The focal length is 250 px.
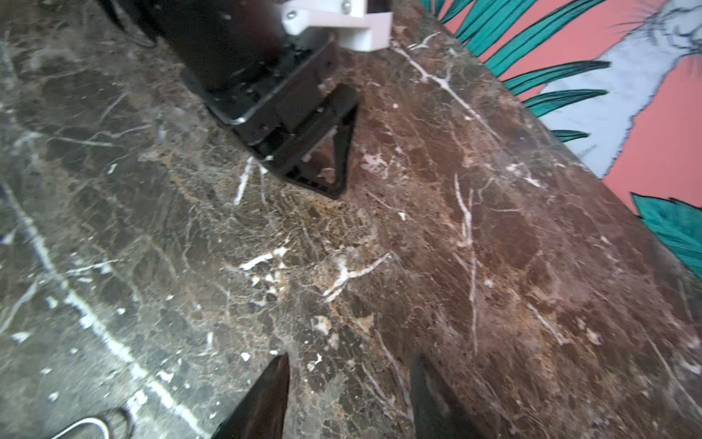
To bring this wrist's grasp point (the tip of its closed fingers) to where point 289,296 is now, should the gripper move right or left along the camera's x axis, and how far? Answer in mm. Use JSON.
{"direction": "left", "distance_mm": 47}

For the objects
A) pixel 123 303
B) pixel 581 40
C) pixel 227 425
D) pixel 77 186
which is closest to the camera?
pixel 227 425

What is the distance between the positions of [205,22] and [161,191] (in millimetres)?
158

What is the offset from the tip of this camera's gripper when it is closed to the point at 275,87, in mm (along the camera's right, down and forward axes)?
(-34, -113, 25)

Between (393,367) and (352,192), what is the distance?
148mm

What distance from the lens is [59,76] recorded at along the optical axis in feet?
0.782

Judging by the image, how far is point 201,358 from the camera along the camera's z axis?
0.177m

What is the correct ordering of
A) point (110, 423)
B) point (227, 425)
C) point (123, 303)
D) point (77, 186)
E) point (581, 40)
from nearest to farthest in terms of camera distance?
point (227, 425), point (110, 423), point (123, 303), point (77, 186), point (581, 40)

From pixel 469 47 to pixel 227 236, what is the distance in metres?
0.451

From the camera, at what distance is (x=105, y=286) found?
183 mm

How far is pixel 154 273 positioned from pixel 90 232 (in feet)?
0.197

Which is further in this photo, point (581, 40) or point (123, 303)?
point (581, 40)

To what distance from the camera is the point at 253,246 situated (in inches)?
8.33

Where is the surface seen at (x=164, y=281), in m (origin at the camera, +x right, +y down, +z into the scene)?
(-0.142, 0.041, 0.191)

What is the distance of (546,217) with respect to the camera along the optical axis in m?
0.277

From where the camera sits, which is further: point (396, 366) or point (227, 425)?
point (396, 366)

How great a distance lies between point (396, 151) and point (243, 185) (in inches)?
6.40

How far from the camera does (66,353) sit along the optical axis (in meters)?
0.166

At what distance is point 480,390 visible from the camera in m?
0.201

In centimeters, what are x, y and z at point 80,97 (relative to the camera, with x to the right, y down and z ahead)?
(-25.3, -11.3, 23.4)

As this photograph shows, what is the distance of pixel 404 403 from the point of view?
18.9cm

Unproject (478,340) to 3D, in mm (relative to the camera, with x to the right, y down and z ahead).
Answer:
(113, 93, 215)

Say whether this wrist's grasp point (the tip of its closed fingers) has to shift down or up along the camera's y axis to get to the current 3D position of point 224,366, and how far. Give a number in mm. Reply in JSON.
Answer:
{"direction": "down", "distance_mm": 44}

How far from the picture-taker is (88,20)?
0.268m

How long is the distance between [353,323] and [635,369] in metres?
0.270

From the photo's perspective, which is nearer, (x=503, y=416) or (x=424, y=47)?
(x=503, y=416)

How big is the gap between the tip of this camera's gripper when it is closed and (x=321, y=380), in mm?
109
